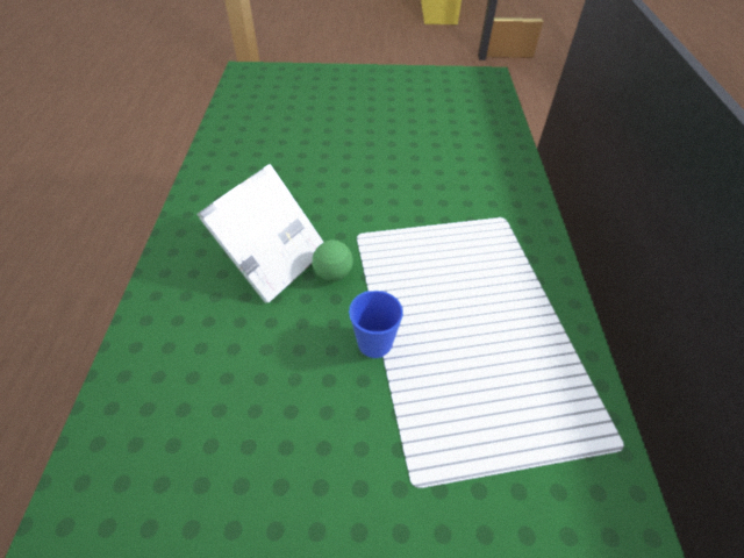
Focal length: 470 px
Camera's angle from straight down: 40 deg
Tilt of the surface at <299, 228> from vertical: 42 deg
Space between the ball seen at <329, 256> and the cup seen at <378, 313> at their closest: 90 mm
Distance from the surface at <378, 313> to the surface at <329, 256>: 123 mm
